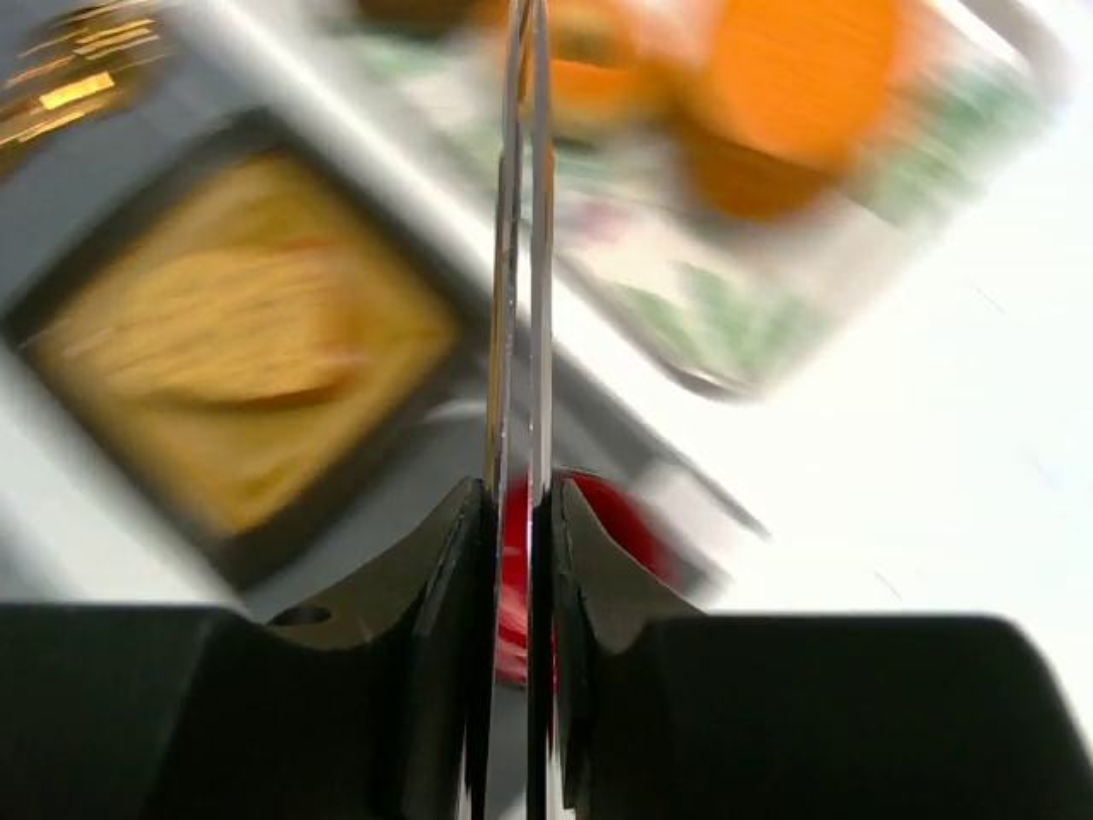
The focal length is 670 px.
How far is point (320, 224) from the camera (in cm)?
36.8
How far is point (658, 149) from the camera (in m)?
0.380
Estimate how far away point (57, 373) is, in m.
0.352
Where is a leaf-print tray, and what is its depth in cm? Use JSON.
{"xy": [730, 299], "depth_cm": 36.9}
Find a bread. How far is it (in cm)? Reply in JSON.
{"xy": [222, 325], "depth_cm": 35.7}
